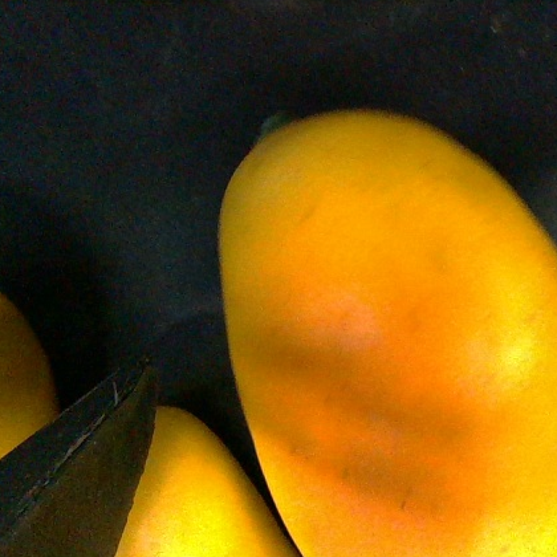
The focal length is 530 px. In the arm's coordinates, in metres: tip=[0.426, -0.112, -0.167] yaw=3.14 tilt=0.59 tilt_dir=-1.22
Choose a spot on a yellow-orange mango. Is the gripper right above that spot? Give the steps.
Yellow-orange mango: at (410, 358)
Spot straight below the gripper: (372, 375)
Offset right in the image ≈ 0.009 m
Offset up in the image ≈ 0.007 m
Image right, in the arm's axes = (cos(yaw), sin(yaw)) = (cos(3.14), sin(3.14)) = (-1.000, 0.002)
Image up, in the arm's axes = (-sin(yaw), cos(yaw)) = (-0.002, -1.000)
Move = offset right × image right + offset up × image up = 0.009 × (-1.000, 0.002) + 0.007 × (-0.002, -1.000) = (-0.009, -0.007) m
New position = tip + move = (0.426, -0.112) + (-0.009, -0.007) = (0.417, -0.119) m
Length of the move = √((-0.009)² + (-0.007)²) = 0.011 m
Lined up (within 0.02 m)? 0.011 < 0.02, so yes
